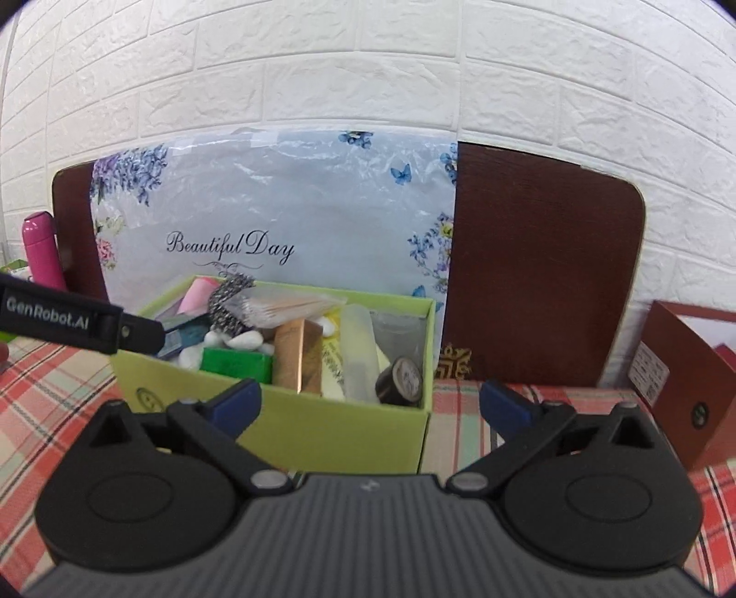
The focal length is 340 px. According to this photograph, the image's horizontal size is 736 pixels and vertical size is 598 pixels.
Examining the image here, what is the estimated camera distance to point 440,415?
1.001 feet

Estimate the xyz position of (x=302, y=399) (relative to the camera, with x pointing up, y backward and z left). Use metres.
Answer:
(-0.061, -0.201, 0.041)

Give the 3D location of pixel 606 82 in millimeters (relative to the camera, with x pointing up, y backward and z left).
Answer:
(227, -237, -247)

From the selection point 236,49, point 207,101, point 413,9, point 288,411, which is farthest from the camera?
point 207,101

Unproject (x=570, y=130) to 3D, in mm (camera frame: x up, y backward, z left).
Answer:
(170, -269, -202)

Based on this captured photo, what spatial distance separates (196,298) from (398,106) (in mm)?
289

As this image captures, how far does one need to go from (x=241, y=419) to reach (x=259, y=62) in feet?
1.17

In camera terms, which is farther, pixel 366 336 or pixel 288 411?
pixel 366 336

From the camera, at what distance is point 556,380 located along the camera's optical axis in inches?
13.70

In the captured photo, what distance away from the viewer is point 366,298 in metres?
0.34

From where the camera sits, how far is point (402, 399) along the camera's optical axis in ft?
0.72

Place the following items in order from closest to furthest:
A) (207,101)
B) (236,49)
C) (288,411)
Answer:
(288,411)
(236,49)
(207,101)

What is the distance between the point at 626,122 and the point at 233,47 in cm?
43.8

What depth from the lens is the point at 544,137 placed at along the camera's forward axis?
0.914 feet

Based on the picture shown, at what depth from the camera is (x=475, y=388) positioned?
0.34 meters

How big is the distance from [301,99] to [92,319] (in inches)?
11.77

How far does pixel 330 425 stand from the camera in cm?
20.7

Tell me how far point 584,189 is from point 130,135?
549 millimetres

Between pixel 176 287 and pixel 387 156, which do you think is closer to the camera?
pixel 387 156

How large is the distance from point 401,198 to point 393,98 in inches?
4.07

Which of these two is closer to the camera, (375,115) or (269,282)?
(375,115)

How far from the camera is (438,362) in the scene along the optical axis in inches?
14.39

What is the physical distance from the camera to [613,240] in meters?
0.28
